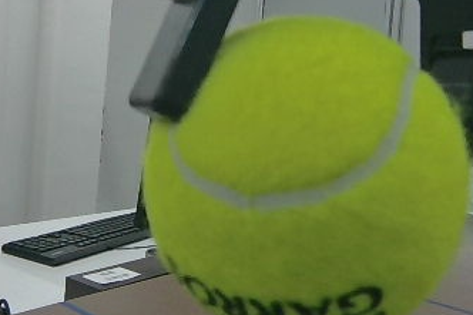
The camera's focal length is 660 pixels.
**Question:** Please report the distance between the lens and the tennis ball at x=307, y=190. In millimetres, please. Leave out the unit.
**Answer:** 124

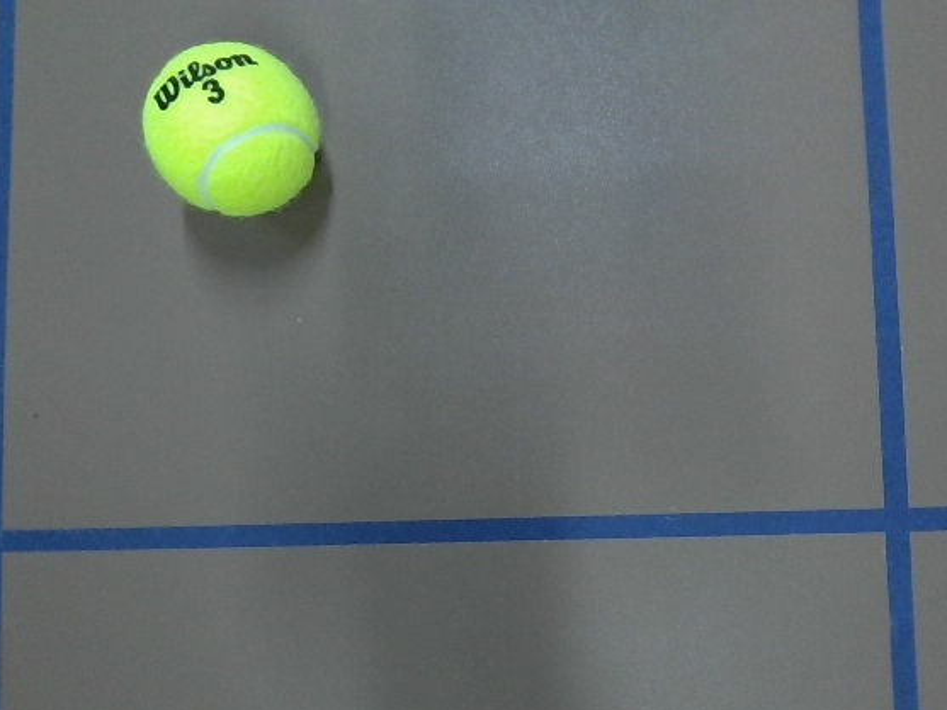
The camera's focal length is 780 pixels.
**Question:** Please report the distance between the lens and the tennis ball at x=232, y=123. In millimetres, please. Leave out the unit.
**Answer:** 297

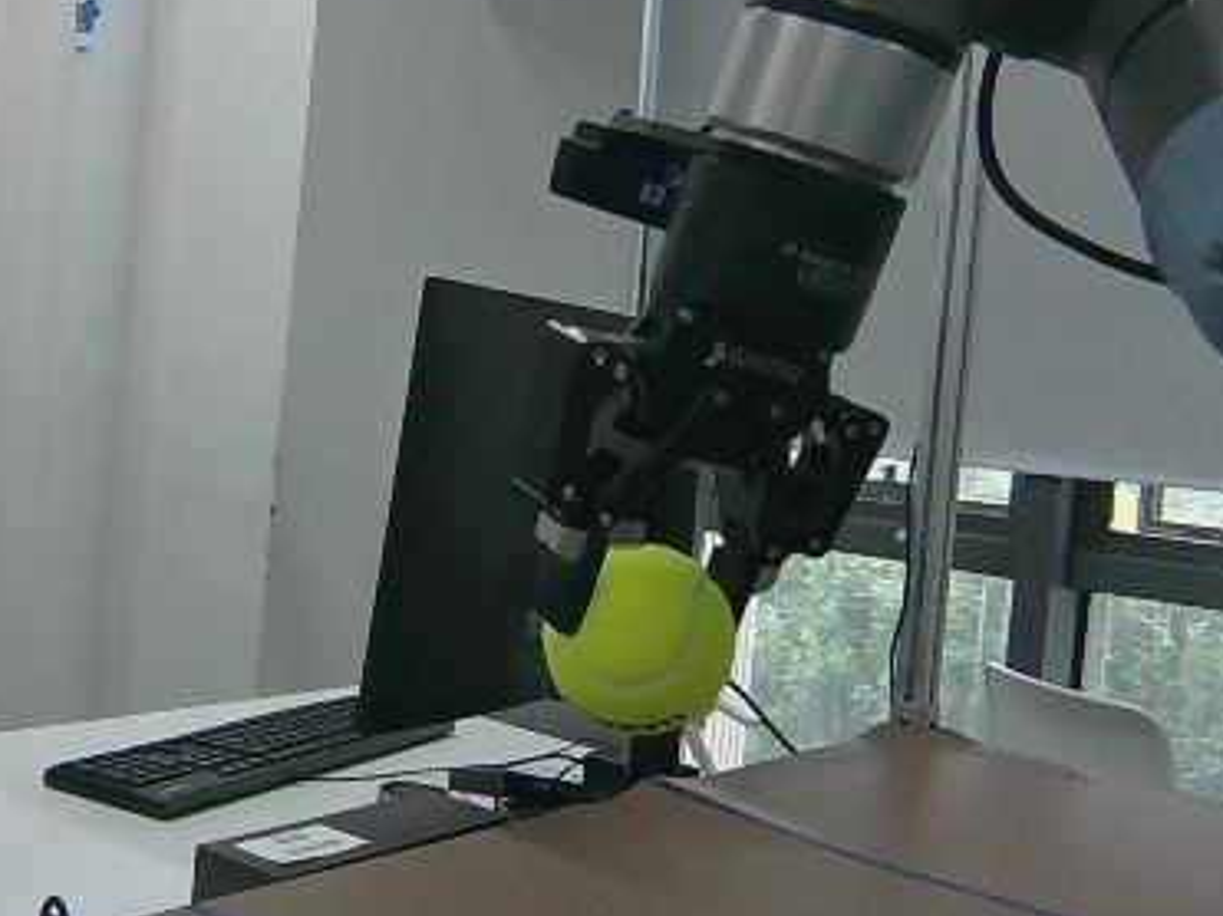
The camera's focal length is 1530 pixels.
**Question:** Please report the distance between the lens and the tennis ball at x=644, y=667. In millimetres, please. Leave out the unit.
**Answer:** 510

